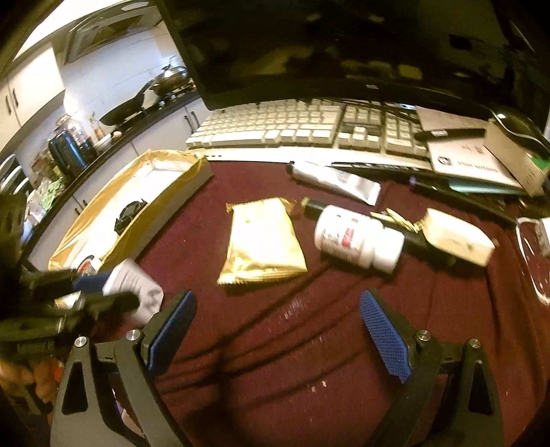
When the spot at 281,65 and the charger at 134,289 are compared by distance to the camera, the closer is the charger at 134,289.
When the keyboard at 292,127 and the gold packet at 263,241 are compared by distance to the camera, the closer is the gold packet.
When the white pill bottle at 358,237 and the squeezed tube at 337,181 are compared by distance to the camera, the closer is the white pill bottle.
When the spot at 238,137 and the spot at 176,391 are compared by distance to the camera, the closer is the spot at 176,391.
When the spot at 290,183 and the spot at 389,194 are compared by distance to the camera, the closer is the spot at 389,194.
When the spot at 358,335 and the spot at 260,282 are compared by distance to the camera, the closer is the spot at 358,335.
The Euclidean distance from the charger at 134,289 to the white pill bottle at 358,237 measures 170mm.
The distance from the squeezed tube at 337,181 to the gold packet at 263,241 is 105mm.
